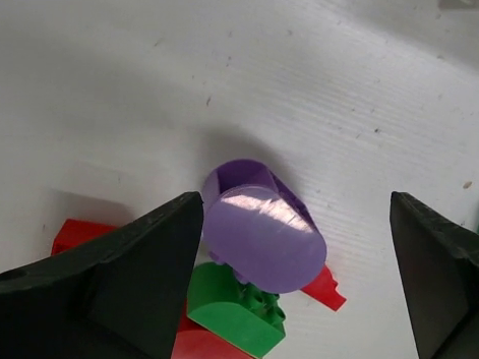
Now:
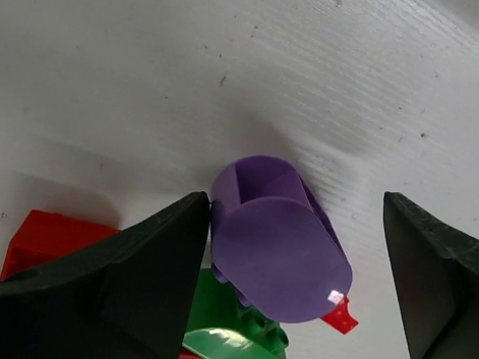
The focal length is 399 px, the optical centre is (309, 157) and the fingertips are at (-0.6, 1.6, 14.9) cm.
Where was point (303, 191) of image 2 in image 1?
[274, 184]
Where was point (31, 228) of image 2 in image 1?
[68, 231]
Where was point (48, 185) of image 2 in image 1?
[79, 198]
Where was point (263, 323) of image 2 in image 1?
[261, 300]
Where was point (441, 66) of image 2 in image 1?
[381, 73]
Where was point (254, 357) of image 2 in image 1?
[257, 331]
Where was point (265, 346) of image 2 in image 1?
[266, 319]
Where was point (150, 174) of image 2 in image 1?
[158, 183]
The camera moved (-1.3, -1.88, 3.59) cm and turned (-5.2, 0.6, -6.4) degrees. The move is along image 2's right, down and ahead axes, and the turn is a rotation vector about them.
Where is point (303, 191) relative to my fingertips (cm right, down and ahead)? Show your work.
Same point in image 1: (274, 184)
Lens distortion: small
Corrected for the turn = (274, 184) rotated by (5.2, -0.6, 6.4) degrees = (269, 144)
Disparity in y = 144 - 191 = -47 px
Pixels from centre = 144 - 157 = -13 px
Depth = (focal length * move down - pixels from centre * move ahead) / disparity = (399 * (-1.88) - (-13) * 3.59) / (-47) = (-750.12 - (-46.67)) / (-47) = -703.45 / (-47) = 15.0 cm
Right of the camera = (x - centre x) * depth / focal length = (303 - 309) * 15.0 / 399 = -0.2 cm
Down from the camera = (y - centre y) * depth / focal length = (191 - 157) * 15.0 / 399 = 1.3 cm
Offset = (right, down, depth) - fingertips = (-0.2, 1.3, 15.0) - (-0.6, 1.6, 14.9) = (0.4, -0.3, 0.1) cm
Between the fingers? yes
